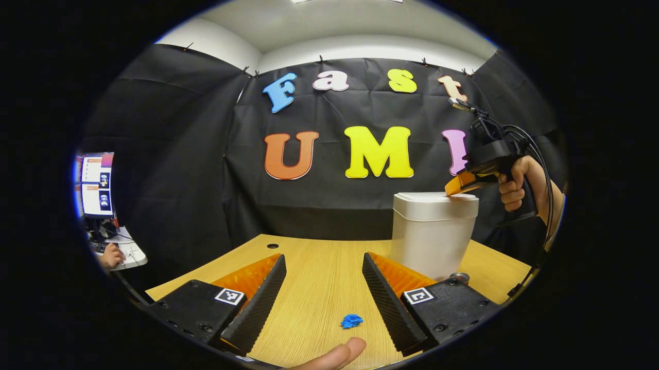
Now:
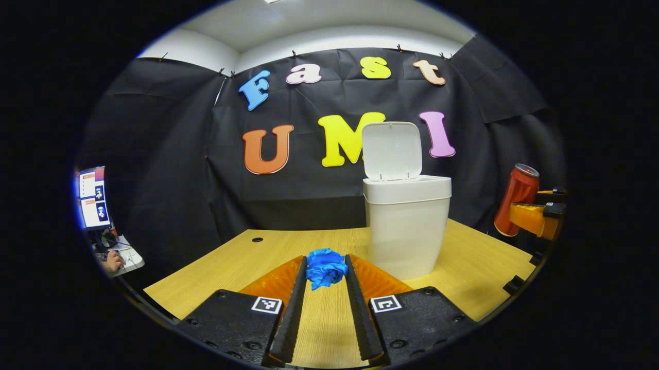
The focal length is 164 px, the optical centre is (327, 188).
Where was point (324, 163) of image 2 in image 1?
[347, 174]
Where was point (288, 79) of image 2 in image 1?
[315, 84]
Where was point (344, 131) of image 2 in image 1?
[370, 144]
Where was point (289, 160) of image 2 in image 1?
[311, 168]
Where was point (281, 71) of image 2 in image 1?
[308, 75]
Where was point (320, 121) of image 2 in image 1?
[346, 131]
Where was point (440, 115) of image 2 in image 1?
[462, 134]
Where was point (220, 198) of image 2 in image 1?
[235, 199]
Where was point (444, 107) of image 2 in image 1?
[465, 126]
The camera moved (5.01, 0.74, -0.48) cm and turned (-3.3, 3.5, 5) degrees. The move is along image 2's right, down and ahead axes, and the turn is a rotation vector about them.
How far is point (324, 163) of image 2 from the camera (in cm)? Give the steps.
In image 1: (347, 174)
Lens distortion: small
Corrected for the turn = (347, 174) rotated by (3.3, -3.5, -5) degrees = (335, 163)
Parallax in x = 335 − 324 = 11 px
Pixels from centre = 335 − 327 = 8 px
Depth = (focal length × move right − pixels from centre × move ahead) / parallax = (164 × 5.01 − 8 × (-0.48)) / 11 = (821.64 − (-3.84)) / 11 = 825.48 / 11 = 75.0 cm
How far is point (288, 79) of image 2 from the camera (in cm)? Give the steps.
In image 1: (315, 84)
Lens distortion: too large to triangulate
Depth by eye ≈ 73.2 cm
